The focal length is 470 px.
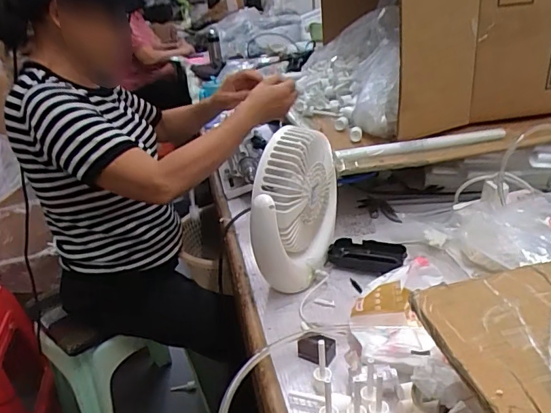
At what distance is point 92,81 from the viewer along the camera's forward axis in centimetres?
87.7

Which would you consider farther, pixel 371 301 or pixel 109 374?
pixel 109 374

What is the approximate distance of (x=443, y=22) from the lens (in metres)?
0.73

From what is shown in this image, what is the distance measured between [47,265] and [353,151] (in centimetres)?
98.0

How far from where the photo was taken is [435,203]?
0.85m

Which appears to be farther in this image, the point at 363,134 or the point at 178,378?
the point at 178,378

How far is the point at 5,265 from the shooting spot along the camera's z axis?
1.28m

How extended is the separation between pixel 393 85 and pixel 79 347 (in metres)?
0.81

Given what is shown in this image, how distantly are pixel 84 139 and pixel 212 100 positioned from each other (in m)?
0.33

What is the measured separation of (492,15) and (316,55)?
19.89 inches

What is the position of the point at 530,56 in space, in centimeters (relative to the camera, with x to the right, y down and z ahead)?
(44.8, -26.3, 80.7)

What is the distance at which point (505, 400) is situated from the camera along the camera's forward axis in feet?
1.02

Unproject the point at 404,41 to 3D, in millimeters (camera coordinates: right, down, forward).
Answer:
(197, -253, 710)

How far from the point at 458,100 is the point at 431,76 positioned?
0.08m

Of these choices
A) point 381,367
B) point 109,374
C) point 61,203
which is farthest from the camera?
point 109,374

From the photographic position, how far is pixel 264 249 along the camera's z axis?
604 millimetres

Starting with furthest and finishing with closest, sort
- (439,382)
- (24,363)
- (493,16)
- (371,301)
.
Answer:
(24,363) > (493,16) > (371,301) > (439,382)

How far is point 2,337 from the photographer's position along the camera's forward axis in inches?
44.80

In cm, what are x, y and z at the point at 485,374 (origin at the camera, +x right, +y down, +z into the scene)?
(15.3, 12.2, 33.6)

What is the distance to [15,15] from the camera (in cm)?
83.2

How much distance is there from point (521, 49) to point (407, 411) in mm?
657

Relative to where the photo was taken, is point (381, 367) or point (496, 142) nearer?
point (381, 367)

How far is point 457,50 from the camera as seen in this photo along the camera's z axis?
2.525 feet
